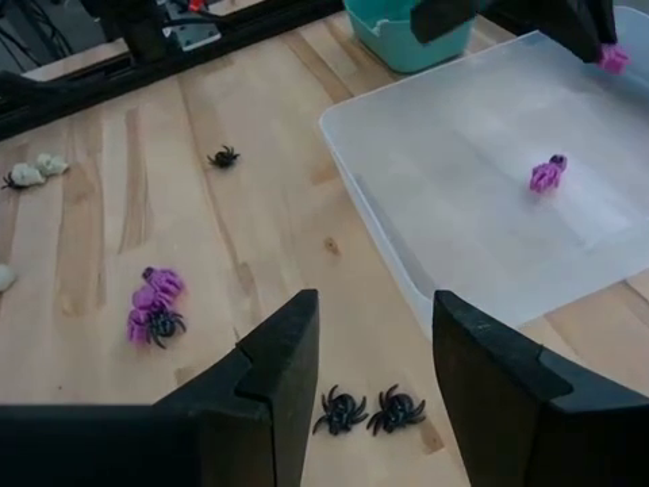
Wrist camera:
If the picture stays fixed, which way must the frame move to put the purple skeleton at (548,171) in the centre, right or left?
(A) left (B) right
=> (B)
If the gripper swept sideways toward the purple skeleton, which of its sides, left or right, would the gripper reach last, as seen from the camera?
(A) right (B) left
=> (A)
